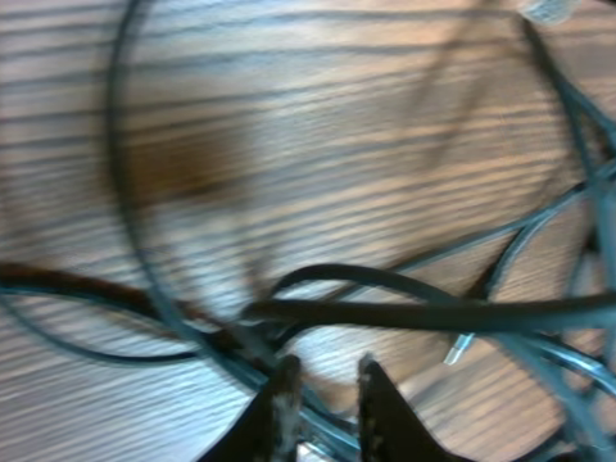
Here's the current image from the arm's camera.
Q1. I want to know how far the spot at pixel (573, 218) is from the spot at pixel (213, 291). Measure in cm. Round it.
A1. ~15 centimetres

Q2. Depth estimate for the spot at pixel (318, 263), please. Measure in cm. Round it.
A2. ~15 centimetres

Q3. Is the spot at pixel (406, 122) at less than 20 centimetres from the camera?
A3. yep

